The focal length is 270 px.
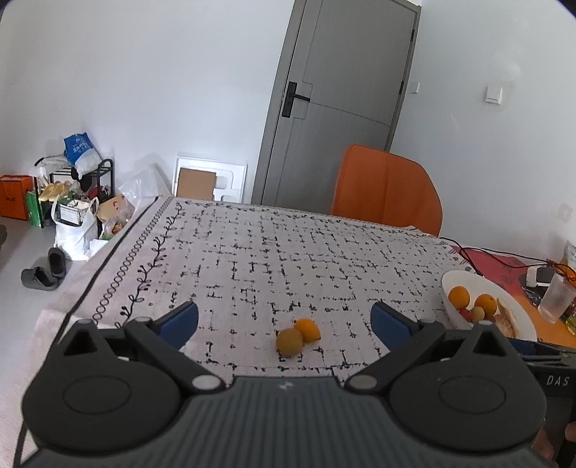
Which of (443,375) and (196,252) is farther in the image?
(196,252)

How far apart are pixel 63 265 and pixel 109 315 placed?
147.6cm

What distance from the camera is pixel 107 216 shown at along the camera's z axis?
4.524ft

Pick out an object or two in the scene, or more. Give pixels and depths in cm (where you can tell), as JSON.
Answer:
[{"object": "glass", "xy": [556, 301]}, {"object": "patterned tablecloth", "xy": [252, 259], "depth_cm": 37.5}, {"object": "small orange fruit", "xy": [307, 329], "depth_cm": 26.0}, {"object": "dull yellow-brown fruit", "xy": [290, 341], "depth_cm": 23.8}]

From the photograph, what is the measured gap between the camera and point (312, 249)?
0.437 meters

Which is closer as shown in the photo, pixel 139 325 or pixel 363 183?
pixel 139 325

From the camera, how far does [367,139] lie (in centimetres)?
171.9

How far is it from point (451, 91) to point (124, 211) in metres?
2.085

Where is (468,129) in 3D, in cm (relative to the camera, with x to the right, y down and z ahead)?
(91.7, -56.1, 103.3)

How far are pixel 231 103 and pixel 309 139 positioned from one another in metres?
0.560

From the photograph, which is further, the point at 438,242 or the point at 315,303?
the point at 438,242

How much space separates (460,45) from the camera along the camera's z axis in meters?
0.967

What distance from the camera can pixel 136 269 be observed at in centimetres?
29.7

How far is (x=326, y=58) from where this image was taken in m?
1.415

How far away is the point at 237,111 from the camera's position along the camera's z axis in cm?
152.4

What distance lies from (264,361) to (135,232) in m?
0.282

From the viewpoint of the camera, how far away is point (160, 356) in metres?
0.067

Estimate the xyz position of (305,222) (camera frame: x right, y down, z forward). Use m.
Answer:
(0.038, -0.037, 0.535)
